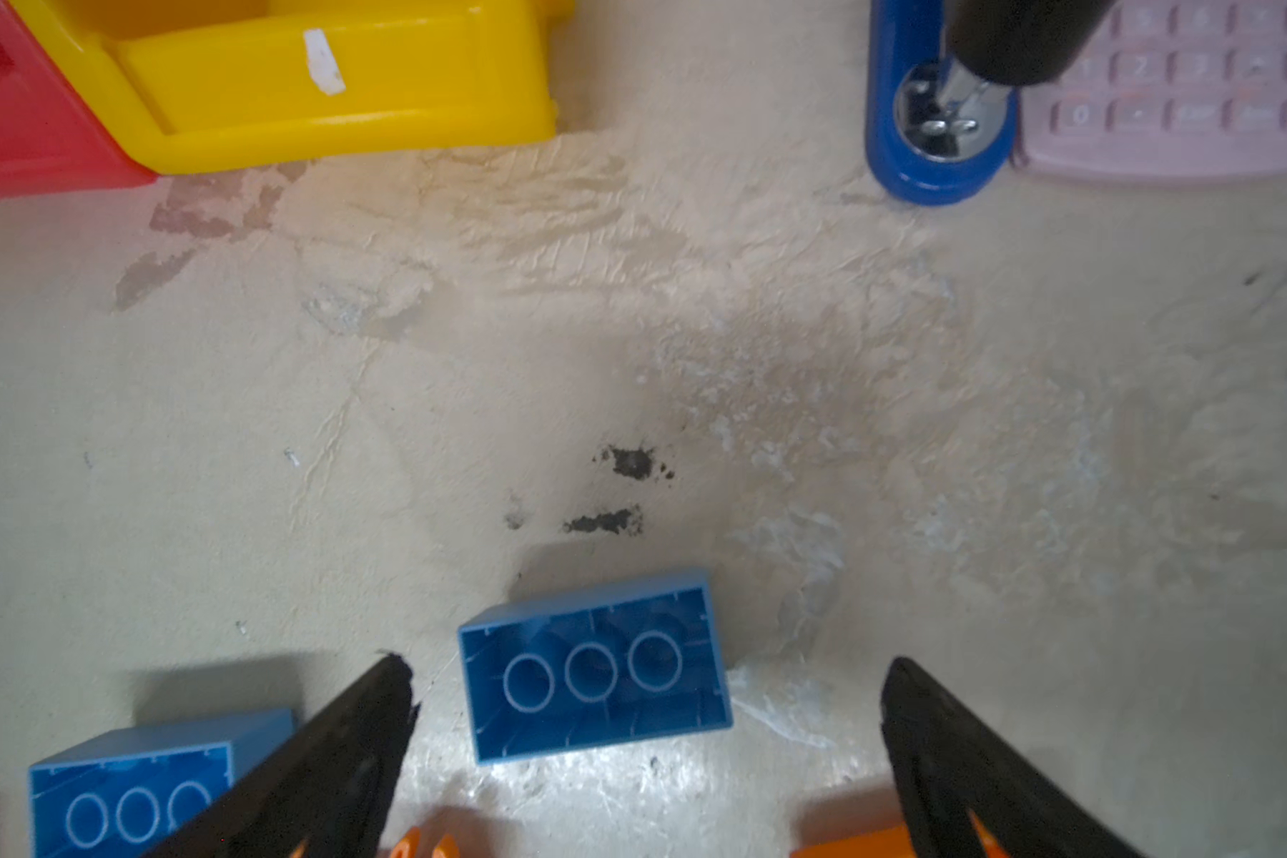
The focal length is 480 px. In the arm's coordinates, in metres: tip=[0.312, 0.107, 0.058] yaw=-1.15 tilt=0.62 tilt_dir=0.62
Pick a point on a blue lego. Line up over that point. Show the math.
Blue lego: at (595, 666)
Where the gripper would land: (658, 649)
Error right in the picture ≈ -0.018 m
Error up in the picture ≈ -0.005 m
Picture right, in the arm's axes = (cos(yaw), sin(yaw)) = (cos(-1.15), sin(-1.15)) = (0.408, -0.913)
Picture up, in the arm's axes = (-sin(yaw), cos(yaw)) = (0.913, 0.408)
Move = error right × picture right + error up × picture up = -0.018 × (0.408, -0.913) + (-0.005) × (0.913, 0.408) = (-0.012, 0.014) m
Target = tip + move = (0.312, 0.107) + (-0.012, 0.014) = (0.300, 0.121) m
Distance to move = √((-0.012)² + 0.014²) = 0.018 m
Lined up before moving (within 0.02 m)? 0.018 < 0.02, so yes
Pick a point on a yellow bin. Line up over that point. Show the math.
Yellow bin: at (219, 84)
Where the gripper would land: (658, 649)
Error right in the picture ≈ -0.107 m
Error up in the picture ≈ 0.133 m
Picture right, in the arm's axes = (cos(yaw), sin(yaw)) = (cos(-1.15), sin(-1.15)) = (0.408, -0.913)
Picture up, in the arm's axes = (-sin(yaw), cos(yaw)) = (0.913, 0.408)
Move = error right × picture right + error up × picture up = -0.107 × (0.408, -0.913) + 0.133 × (0.913, 0.408) = (0.078, 0.152) m
Target = tip + move = (0.312, 0.107) + (0.078, 0.152) = (0.390, 0.259) m
Distance to move = √(0.078² + 0.152²) = 0.171 m
Lined up before moving (within 0.02 m)? 0.171 ≥ 0.02, so no
